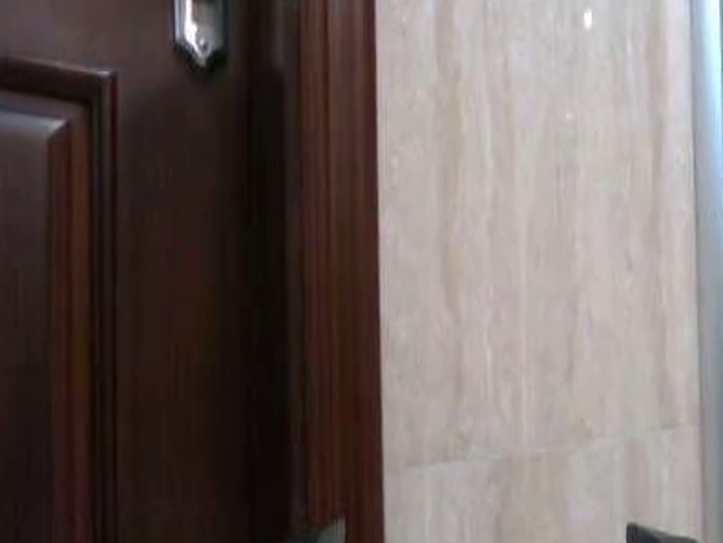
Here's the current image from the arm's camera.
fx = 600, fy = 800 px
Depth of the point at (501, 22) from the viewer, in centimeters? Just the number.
62.0
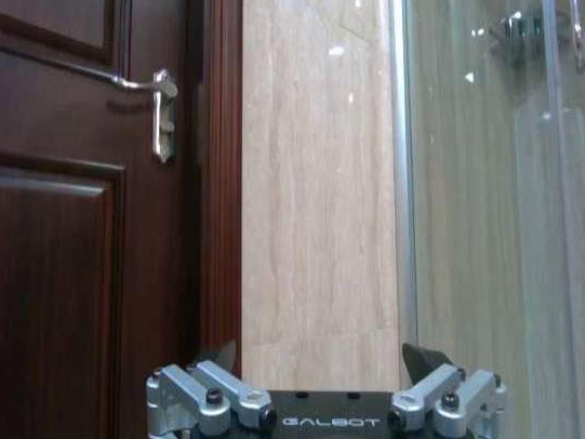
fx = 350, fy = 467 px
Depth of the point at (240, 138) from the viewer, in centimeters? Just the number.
70.2
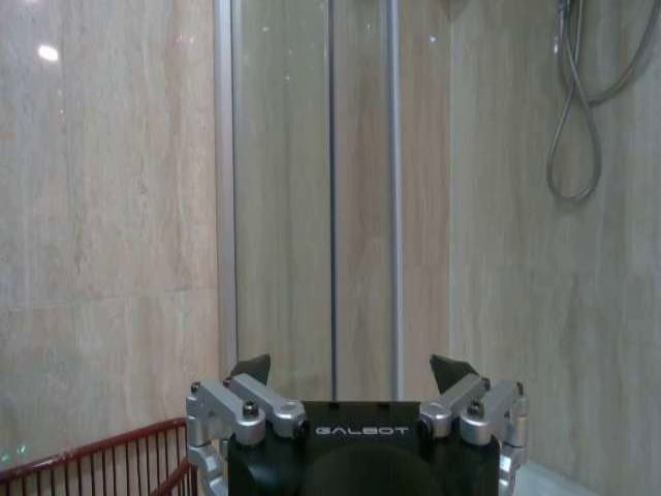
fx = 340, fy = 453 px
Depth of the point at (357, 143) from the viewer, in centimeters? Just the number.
42.0
